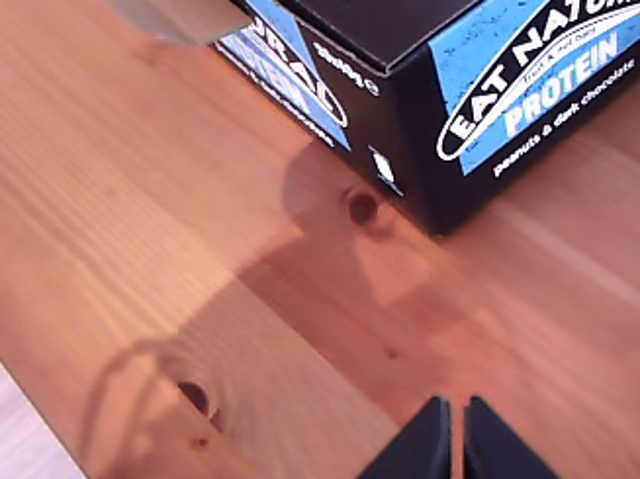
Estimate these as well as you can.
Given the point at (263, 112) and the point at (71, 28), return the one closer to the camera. The point at (263, 112)
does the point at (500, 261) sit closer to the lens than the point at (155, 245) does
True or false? True
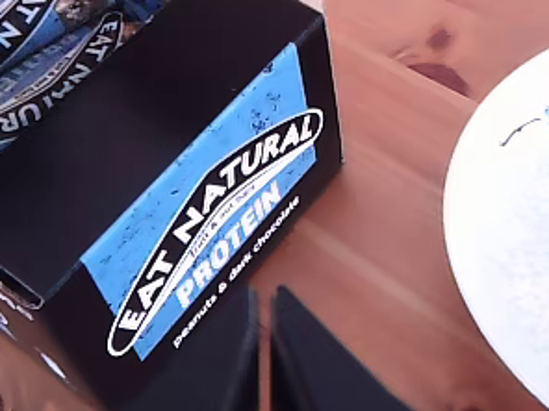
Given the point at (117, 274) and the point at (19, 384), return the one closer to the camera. The point at (117, 274)
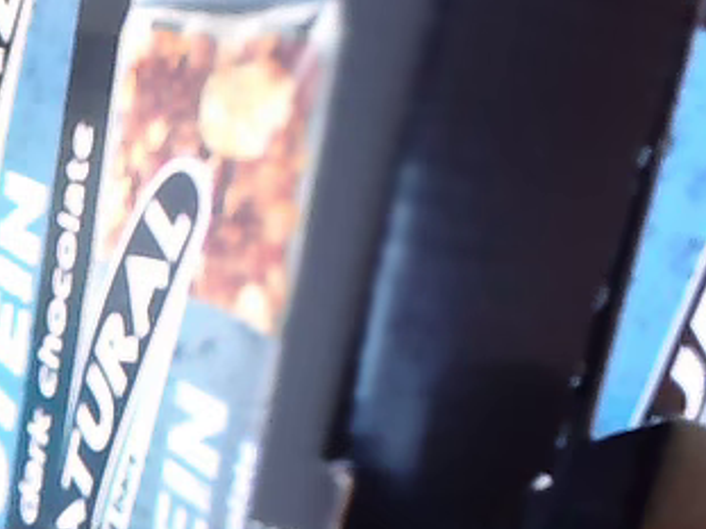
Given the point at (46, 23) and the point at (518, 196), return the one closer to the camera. The point at (518, 196)
